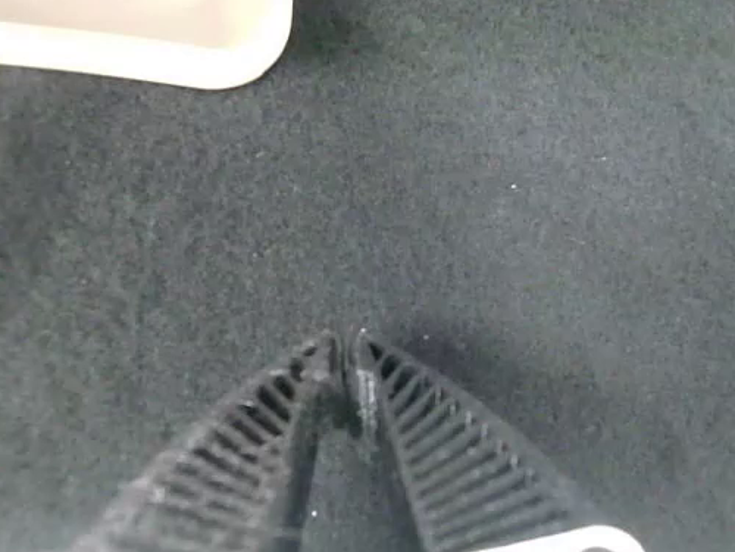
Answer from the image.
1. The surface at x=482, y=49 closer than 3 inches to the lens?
nope
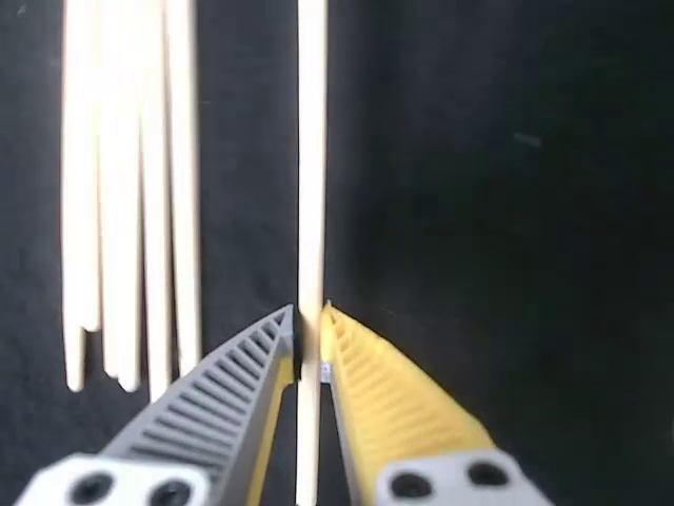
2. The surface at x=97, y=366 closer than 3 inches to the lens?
nope
